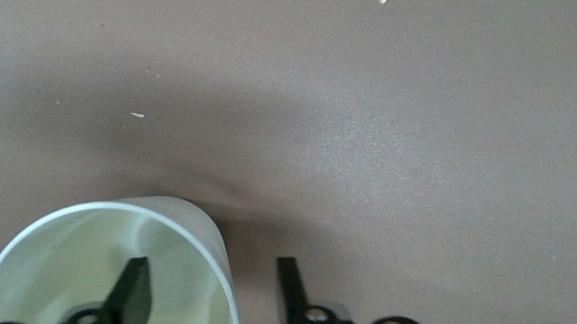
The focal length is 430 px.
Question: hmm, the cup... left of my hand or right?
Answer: Left

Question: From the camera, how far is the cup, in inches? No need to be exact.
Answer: 6 inches

